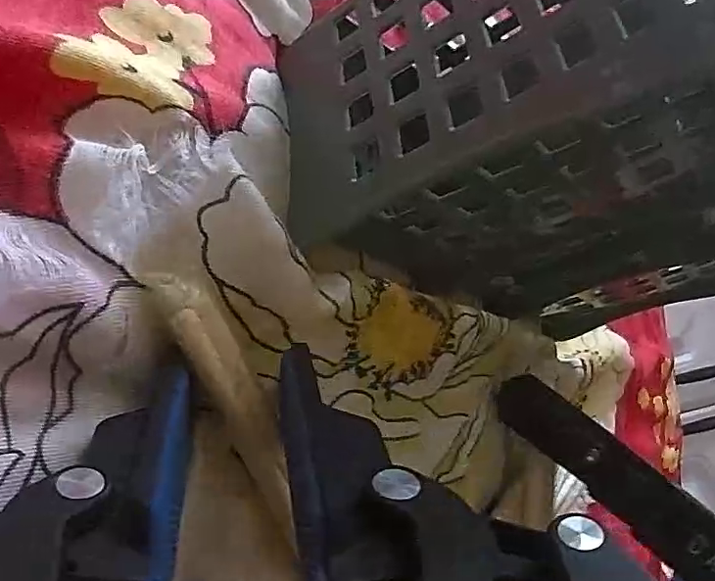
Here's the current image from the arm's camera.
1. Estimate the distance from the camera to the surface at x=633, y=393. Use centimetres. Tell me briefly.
It's roughly 36.4 centimetres from the lens.
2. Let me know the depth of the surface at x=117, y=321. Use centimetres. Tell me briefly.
Around 9.6 centimetres.
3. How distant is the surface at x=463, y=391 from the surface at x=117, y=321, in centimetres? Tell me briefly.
~11.2 centimetres
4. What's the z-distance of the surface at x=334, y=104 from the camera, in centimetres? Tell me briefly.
Maybe 14.8 centimetres.
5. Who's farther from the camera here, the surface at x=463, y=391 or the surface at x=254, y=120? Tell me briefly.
The surface at x=463, y=391 is further.
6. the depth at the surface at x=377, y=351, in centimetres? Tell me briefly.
That's 15.1 centimetres.
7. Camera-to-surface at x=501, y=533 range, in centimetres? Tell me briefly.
7.9 centimetres from the camera.
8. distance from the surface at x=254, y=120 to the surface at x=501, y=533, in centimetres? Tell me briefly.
Somewhere around 10.5 centimetres.
